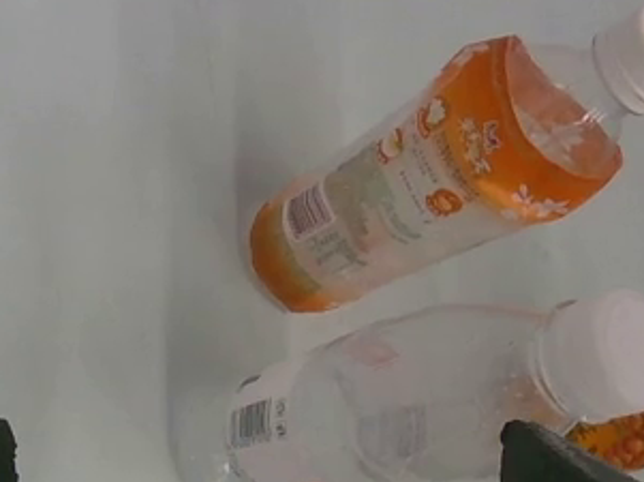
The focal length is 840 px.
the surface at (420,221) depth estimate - 33.3 centimeters
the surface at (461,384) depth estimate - 24.0 centimeters
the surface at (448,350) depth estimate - 24.5 centimeters
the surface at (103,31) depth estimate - 41.6 centimeters
